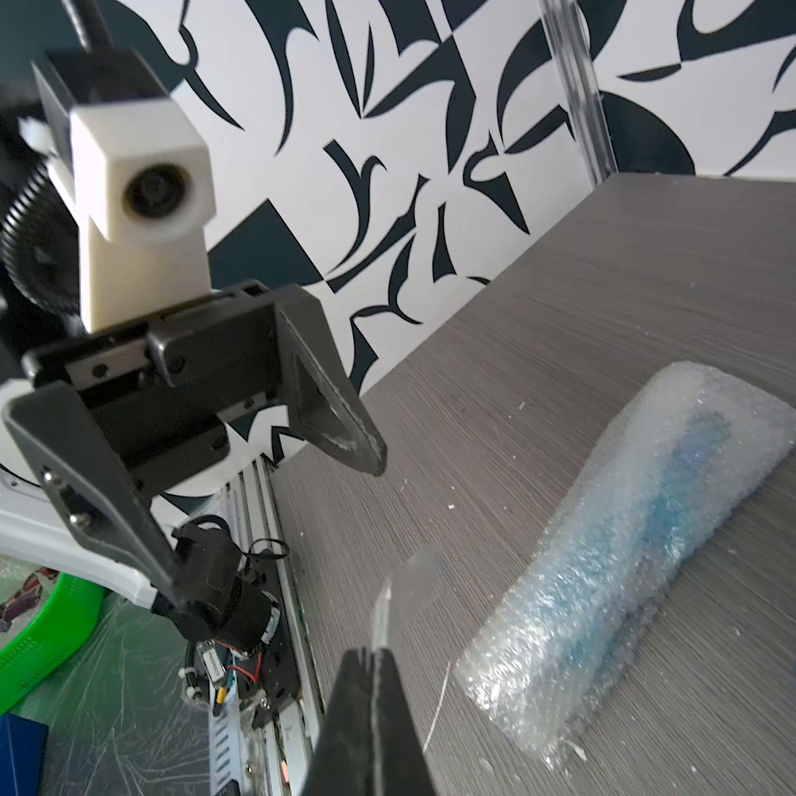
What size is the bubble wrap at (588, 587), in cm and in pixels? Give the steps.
Actual size ≈ 29.4 cm
Edge pixels: (490, 718), (743, 381)
Size in pixels = √((743 - 490)² + (718 - 381)²) = 421 px
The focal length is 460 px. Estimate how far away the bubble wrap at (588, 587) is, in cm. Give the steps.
Depth = focal length × actual size / size in pixels = 460 × 29.4 / 421 = 32.1 cm
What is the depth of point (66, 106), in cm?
12.5
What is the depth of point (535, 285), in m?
0.66
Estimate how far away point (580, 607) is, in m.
0.30
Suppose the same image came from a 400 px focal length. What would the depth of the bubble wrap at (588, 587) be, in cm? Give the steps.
Depth = focal length × actual size / size in pixels = 400 × 29.4 / 421 = 27.9 cm
